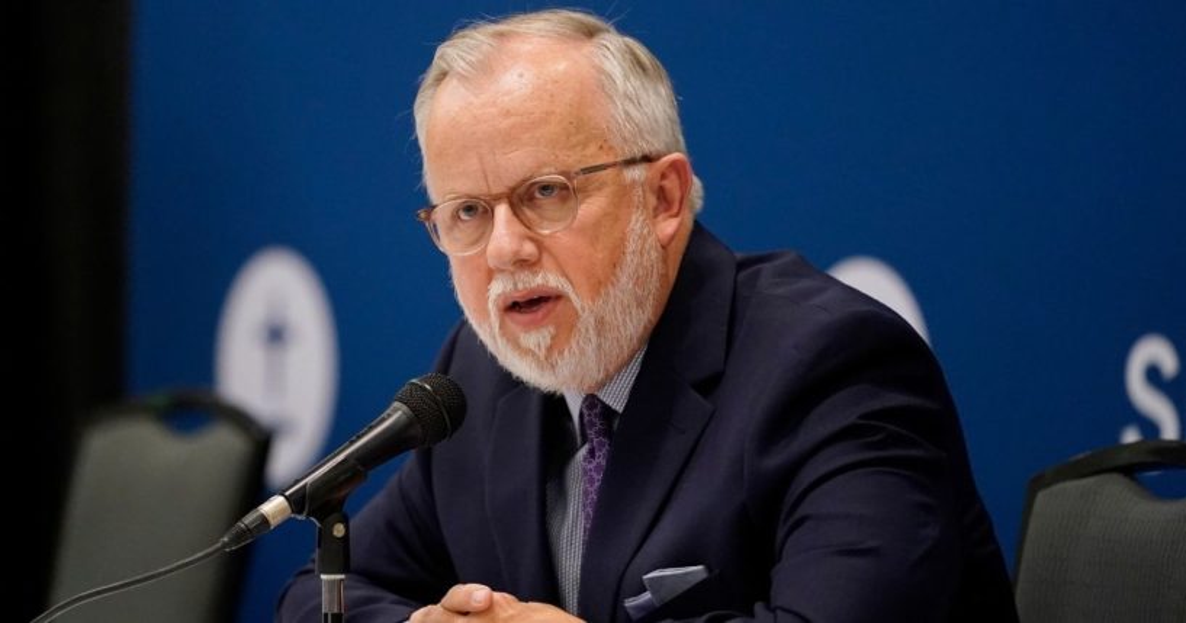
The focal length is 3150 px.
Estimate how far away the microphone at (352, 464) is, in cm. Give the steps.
Edge pixels: (228, 551), (443, 374)
Actual size across the line of sight ≈ 36.0 cm
Size in pixels = √((443 − 228)² + (551 − 374)²) = 278 px
Distance = focal length × actual size / size in pixels = 3150 × 36.0 / 278 = 407.9 cm
